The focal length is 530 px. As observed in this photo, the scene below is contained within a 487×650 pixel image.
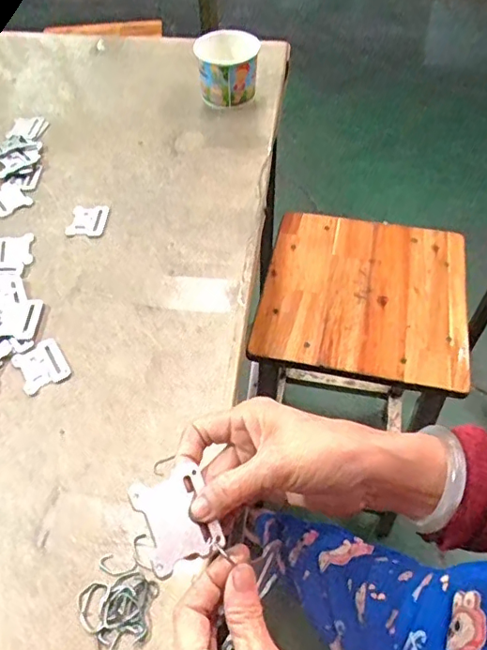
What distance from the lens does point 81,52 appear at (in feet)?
2.939

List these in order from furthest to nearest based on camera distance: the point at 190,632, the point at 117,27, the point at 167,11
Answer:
the point at 167,11 > the point at 117,27 > the point at 190,632

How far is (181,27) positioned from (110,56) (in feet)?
5.202

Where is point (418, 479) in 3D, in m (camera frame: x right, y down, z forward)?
(0.102, 0.090, 0.308)

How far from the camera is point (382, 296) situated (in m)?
0.772

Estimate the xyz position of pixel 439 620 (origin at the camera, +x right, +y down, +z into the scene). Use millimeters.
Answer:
(173, 261, 471)

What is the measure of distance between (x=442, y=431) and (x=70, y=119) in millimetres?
696

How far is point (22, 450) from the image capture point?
46.7 centimetres

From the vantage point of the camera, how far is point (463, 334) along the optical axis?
0.712 m

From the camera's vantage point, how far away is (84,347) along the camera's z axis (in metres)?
0.531

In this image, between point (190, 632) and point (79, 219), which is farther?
point (79, 219)

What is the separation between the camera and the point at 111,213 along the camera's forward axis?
65.0 centimetres

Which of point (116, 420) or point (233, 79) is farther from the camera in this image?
point (233, 79)

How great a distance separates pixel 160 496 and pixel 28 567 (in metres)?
0.188

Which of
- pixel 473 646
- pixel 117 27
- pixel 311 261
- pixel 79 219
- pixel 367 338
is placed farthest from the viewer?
pixel 117 27

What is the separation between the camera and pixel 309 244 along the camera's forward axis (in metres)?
0.830

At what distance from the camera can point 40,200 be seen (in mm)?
666

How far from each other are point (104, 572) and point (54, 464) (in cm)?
10.4

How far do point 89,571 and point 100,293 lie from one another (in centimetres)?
28.3

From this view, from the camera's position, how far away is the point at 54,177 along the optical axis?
692 millimetres

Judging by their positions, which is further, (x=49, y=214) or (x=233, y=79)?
(x=233, y=79)

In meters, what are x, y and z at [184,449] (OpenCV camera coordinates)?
(-0.036, 0.076, 0.322)

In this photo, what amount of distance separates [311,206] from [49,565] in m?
1.450
